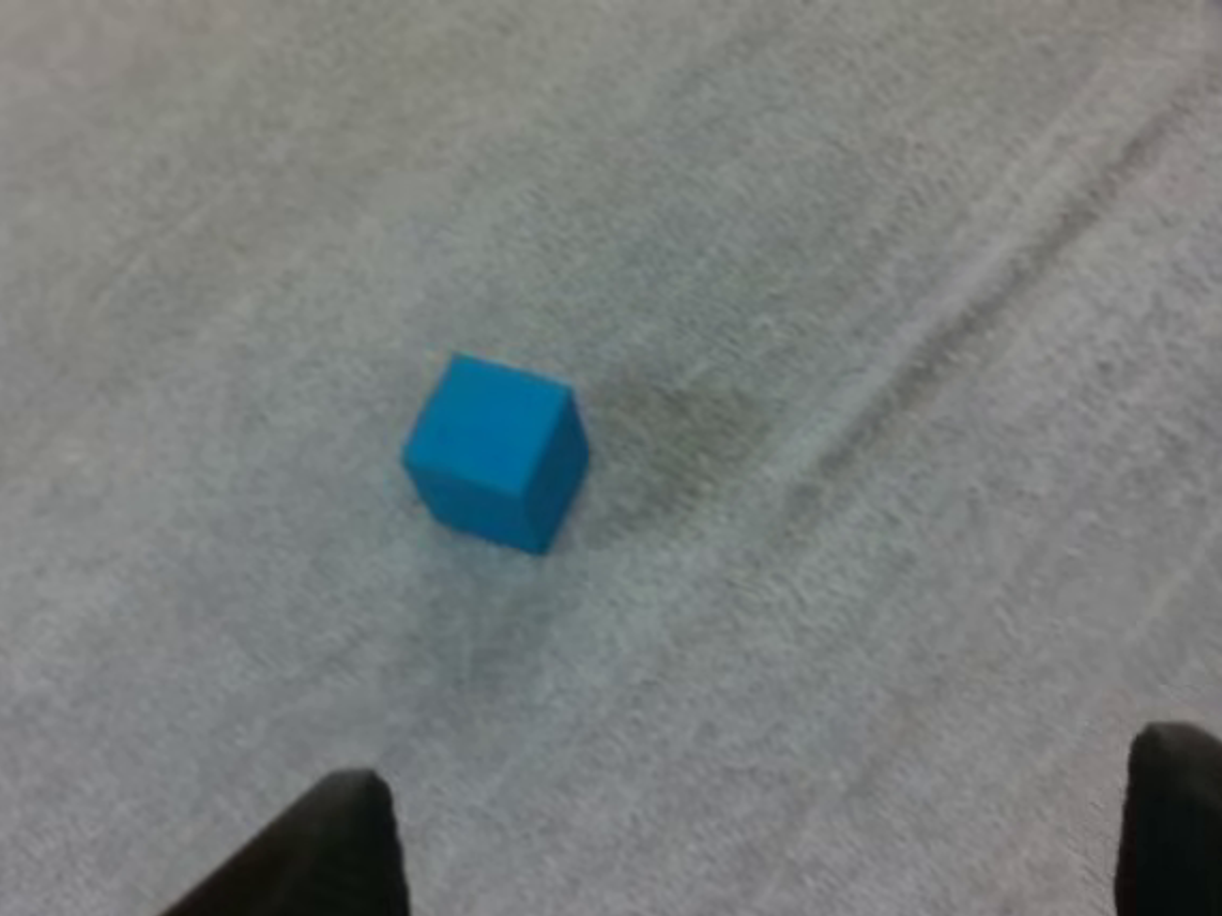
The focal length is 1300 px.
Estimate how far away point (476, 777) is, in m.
0.336
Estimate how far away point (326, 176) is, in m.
0.425
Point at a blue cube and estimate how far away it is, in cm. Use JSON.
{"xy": [497, 454], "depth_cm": 33.7}
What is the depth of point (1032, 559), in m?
0.346
